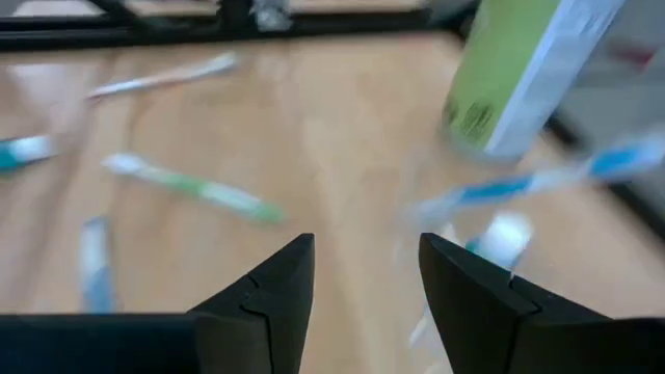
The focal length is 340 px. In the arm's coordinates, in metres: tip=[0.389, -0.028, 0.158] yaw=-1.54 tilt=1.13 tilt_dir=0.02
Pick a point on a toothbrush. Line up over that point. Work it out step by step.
Toothbrush: pixel (126, 164)
Going straight down, the gripper lands: below the picture
Error right in the picture ~ -0.219 m
Error up in the picture ~ 0.190 m
Picture right, in the arm's axes = (cos(yaw), sin(yaw)) = (cos(-1.54), sin(-1.54)) = (0.031, -1.000)
Picture up, in the arm's axes = (-sin(yaw), cos(yaw)) = (1.000, 0.031)
Move = error right * picture right + error up * picture up = -0.219 * (0.031, -1.000) + 0.190 * (1.000, 0.031) = (0.183, 0.225) m
Goal = tip + move = (0.389, -0.028) + (0.183, 0.225) = (0.572, 0.197) m
Distance to move = sqrt(0.183**2 + 0.225**2) = 0.290 m
Lined up before moving (within 0.02 m)? 0.290 >= 0.02, so no
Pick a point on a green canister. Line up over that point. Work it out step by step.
Green canister: pixel (534, 36)
Going straight down, the gripper lands: below the picture
Error right in the picture ~ 0.155 m
Error up in the picture ~ 0.218 m
Picture right, in the arm's axes = (cos(yaw), sin(yaw)) = (cos(-1.54), sin(-1.54)) = (0.031, -1.000)
Picture up, in the arm's axes = (-sin(yaw), cos(yaw)) = (1.000, 0.031)
Move = error right * picture right + error up * picture up = 0.155 * (0.031, -1.000) + 0.218 * (1.000, 0.031) = (0.223, -0.148) m
Goal = tip + move = (0.389, -0.028) + (0.223, -0.148) = (0.612, -0.176) m
Distance to move = sqrt(0.223**2 + (-0.148)**2) = 0.268 m
Lined up before moving (within 0.02 m)? 0.268 >= 0.02, so no
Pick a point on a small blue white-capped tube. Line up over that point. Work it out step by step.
Small blue white-capped tube: pixel (26, 150)
Going straight down, the gripper lands: below the picture
Error right in the picture ~ -0.309 m
Error up in the picture ~ 0.191 m
Picture right, in the arm's axes = (cos(yaw), sin(yaw)) = (cos(-1.54), sin(-1.54)) = (0.031, -1.000)
Picture up, in the arm's axes = (-sin(yaw), cos(yaw)) = (1.000, 0.031)
Move = error right * picture right + error up * picture up = -0.309 * (0.031, -1.000) + 0.191 * (1.000, 0.031) = (0.181, 0.315) m
Goal = tip + move = (0.389, -0.028) + (0.181, 0.315) = (0.570, 0.287) m
Distance to move = sqrt(0.181**2 + 0.315**2) = 0.363 m
Lined up before moving (within 0.02 m)? 0.363 >= 0.02, so no
